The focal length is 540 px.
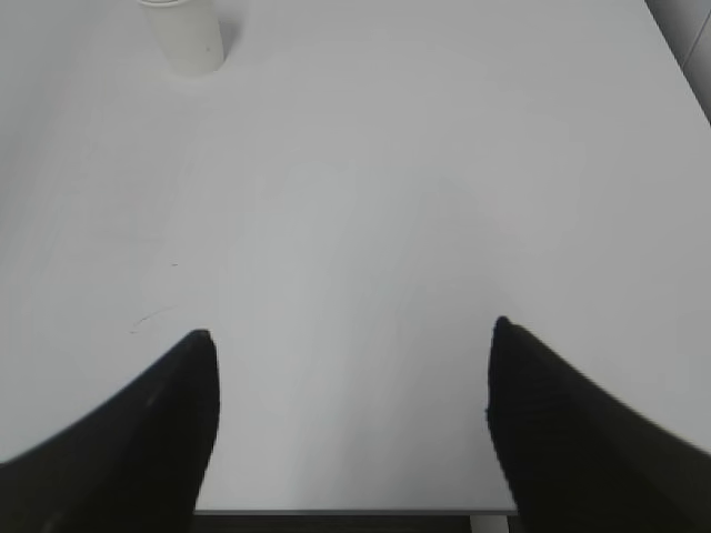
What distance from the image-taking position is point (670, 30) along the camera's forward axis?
0.57 metres

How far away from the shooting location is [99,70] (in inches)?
21.11

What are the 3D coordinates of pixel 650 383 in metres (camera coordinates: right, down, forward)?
(0.179, 0.084, 0.337)

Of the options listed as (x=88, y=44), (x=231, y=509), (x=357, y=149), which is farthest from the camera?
(x=88, y=44)

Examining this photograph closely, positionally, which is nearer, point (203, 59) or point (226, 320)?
point (226, 320)

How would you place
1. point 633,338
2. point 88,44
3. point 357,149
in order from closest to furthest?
point 633,338 → point 357,149 → point 88,44

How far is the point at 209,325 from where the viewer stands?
0.37 metres

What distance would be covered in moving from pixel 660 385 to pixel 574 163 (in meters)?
0.19

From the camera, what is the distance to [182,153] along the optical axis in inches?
18.44

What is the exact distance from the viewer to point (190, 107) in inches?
19.75

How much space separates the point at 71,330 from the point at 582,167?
40.0 cm

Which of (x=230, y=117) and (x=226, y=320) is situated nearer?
(x=226, y=320)

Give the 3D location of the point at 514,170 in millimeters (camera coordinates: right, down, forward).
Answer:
(126, -61, 440)

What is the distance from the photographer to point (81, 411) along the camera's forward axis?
0.34 m

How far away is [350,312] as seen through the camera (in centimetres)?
37.4

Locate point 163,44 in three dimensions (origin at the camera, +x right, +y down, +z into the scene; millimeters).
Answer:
(-177, -184, 501)

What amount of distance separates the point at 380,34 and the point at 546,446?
0.52m

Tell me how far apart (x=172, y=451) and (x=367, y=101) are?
0.44m

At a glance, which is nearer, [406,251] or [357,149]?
[406,251]

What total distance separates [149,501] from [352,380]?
10.64 inches

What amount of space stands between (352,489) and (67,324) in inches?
8.84

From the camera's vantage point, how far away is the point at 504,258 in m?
0.39

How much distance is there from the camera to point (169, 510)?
0.292 ft
